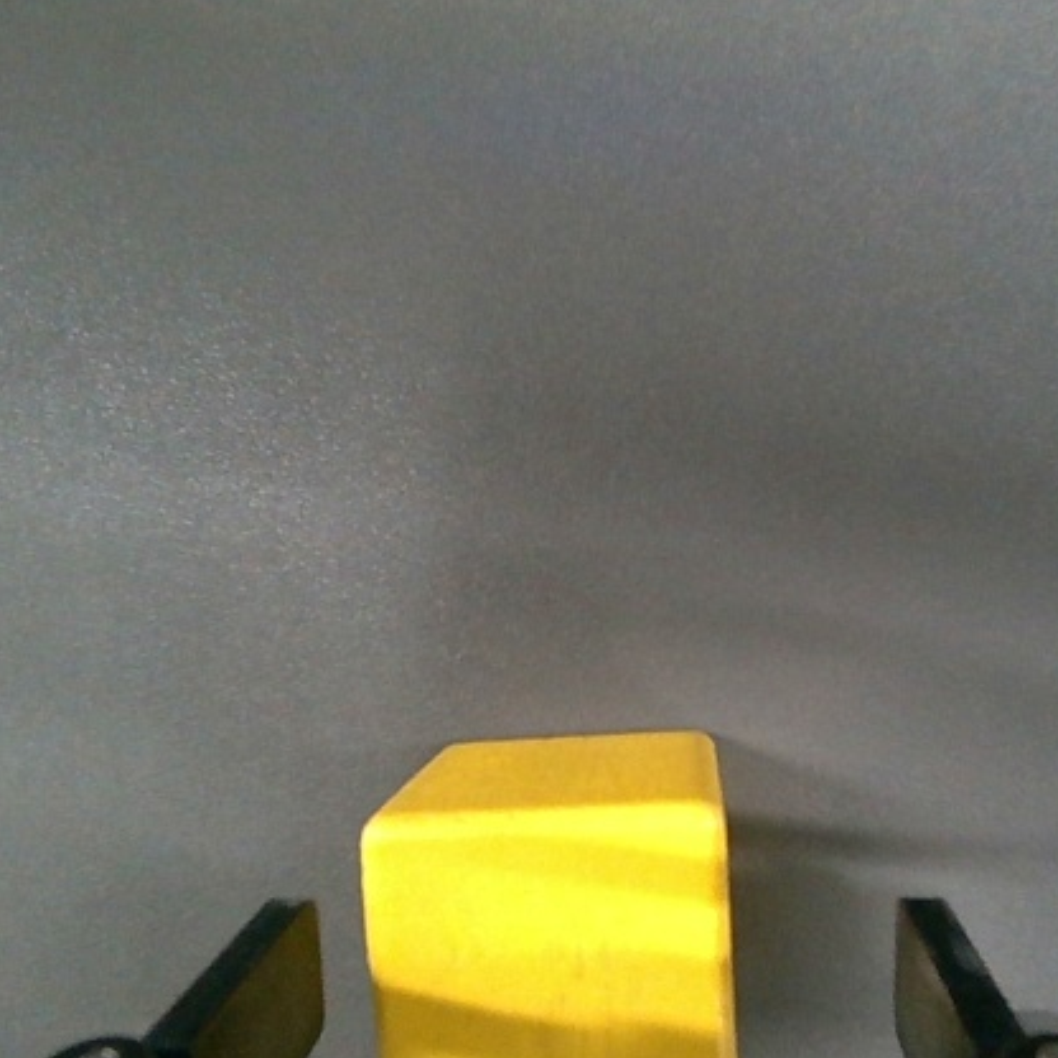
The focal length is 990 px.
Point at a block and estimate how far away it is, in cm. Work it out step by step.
Position in the image: (548, 881)
Edges: (368, 958), (729, 941)
Apparent size = sqrt((729 - 368)^2 + (958 - 941)^2) = 361 px
True size ≈ 4.9 cm
Distance = focal length * true size / apparent size = 990 * 4.9 / 361 = 13.4 cm
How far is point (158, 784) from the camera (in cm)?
18.3
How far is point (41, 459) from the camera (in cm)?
18.0
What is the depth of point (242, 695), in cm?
18.2
